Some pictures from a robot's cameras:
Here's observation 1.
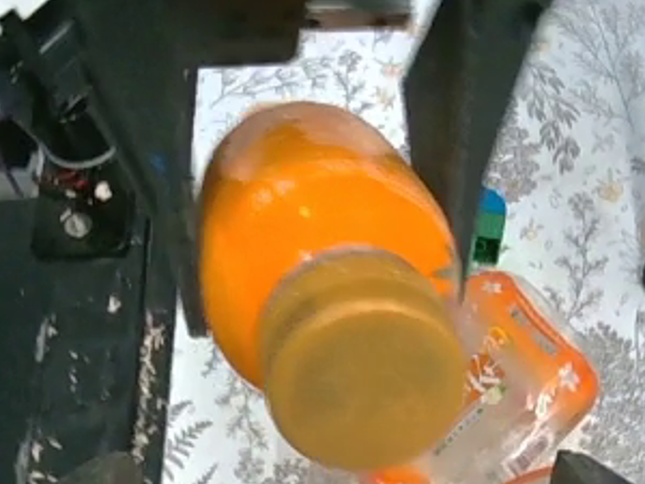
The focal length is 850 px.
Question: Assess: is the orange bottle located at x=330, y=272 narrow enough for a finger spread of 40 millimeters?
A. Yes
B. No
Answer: B.

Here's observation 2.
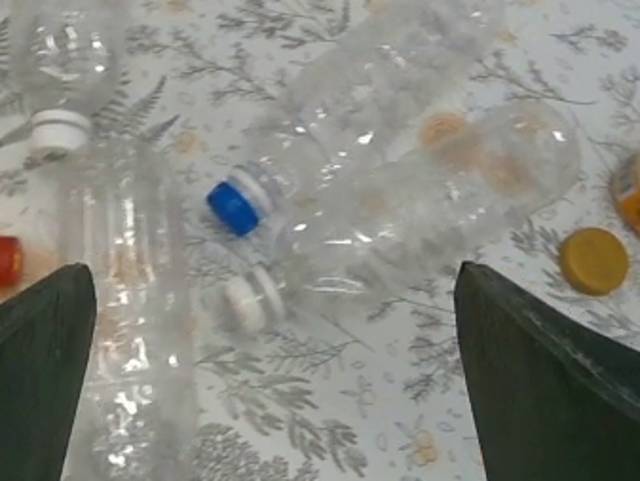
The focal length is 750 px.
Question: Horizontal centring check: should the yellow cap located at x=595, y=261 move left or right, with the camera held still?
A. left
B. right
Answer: A.

